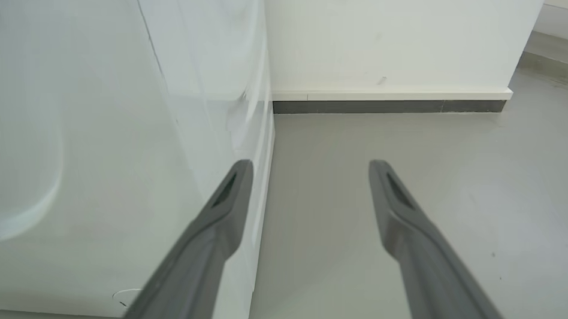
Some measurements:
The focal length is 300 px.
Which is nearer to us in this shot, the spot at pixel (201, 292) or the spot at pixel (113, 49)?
spot at pixel (201, 292)

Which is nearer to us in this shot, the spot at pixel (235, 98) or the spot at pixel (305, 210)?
spot at pixel (235, 98)

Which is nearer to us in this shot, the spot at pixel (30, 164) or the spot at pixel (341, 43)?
spot at pixel (30, 164)

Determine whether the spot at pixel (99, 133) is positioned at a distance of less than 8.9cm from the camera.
no

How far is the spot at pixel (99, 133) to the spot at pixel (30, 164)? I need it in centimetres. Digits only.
10.8

